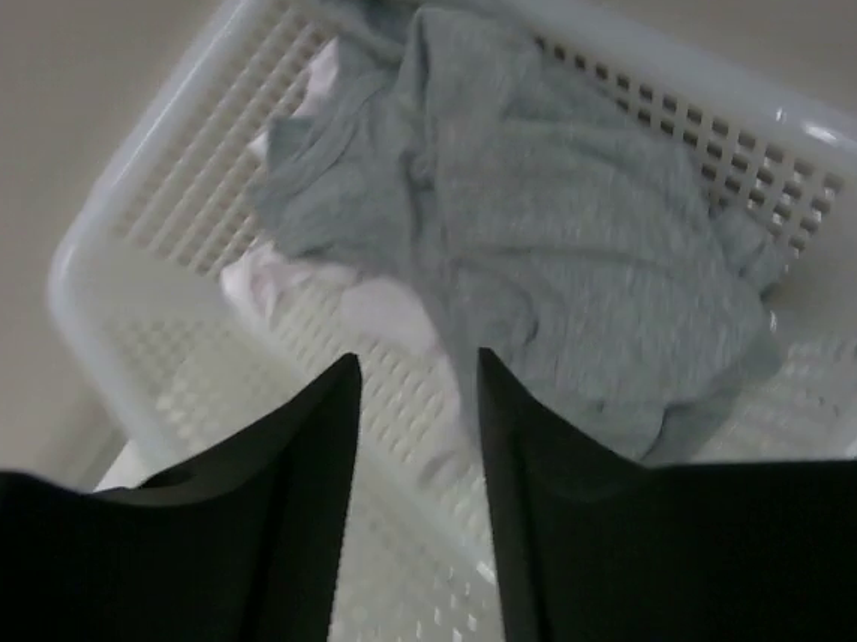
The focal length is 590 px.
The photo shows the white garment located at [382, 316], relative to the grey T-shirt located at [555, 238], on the left.
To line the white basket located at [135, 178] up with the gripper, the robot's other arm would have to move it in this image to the right.
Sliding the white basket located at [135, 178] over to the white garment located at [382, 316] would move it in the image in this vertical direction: down.
